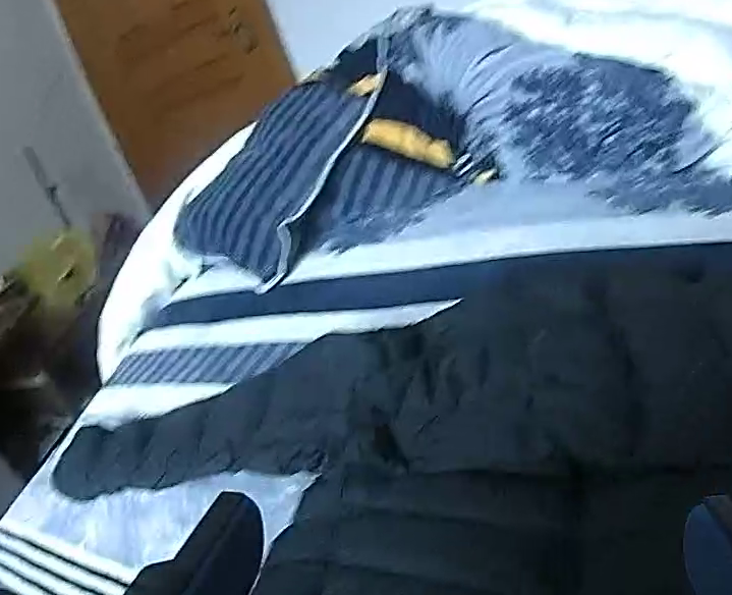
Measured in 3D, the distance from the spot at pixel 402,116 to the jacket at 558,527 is 85.7 cm.
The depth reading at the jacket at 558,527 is 43.2 cm.
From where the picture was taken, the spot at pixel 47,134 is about 238.3 cm away.
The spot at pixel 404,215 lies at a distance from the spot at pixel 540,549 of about 77.8 cm.
